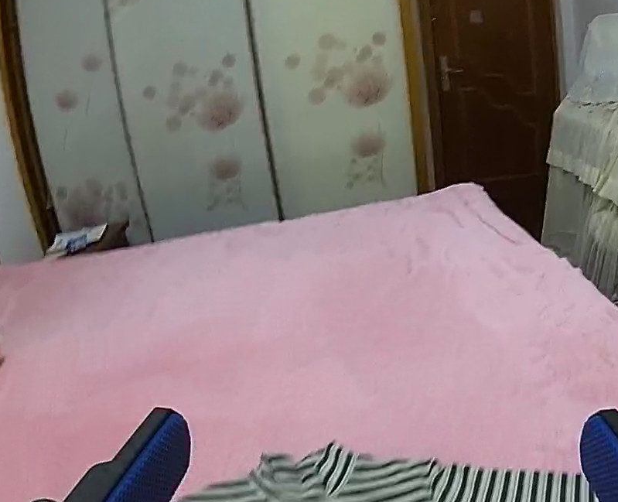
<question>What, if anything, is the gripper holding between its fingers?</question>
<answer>The gripper isn't holding anything between its fingers.</answer>
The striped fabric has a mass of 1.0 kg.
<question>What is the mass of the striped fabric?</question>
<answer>The striped fabric has a mass of 1.0 kg.</answer>
<question>Give me the direct distance from the surface at (27, 191) to the surface at (93, 127). In metres, please. Answer in a sentence.</question>
<answer>The actual distance between the surface at (27, 191) and the surface at (93, 127) is close to 0.55 metres.</answer>
<question>Judging from the image, how far is the pink bed near (350, 319) from the wardrobe near (203, 40) (metres)? Answer in a sentence.</question>
<answer>Going straight from the pink bed near (350, 319) to the wardrobe near (203, 40) covers 1.71 metres.</answer>
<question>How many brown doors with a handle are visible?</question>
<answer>One</answer>
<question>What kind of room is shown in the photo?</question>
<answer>A bedroom</answer>
<question>The surface at (584, 110) is how far from the camera (metres)? Answer in a sentence.</question>
<answer>The surface at (584, 110) sits 1.68 metres from the camera.</answer>
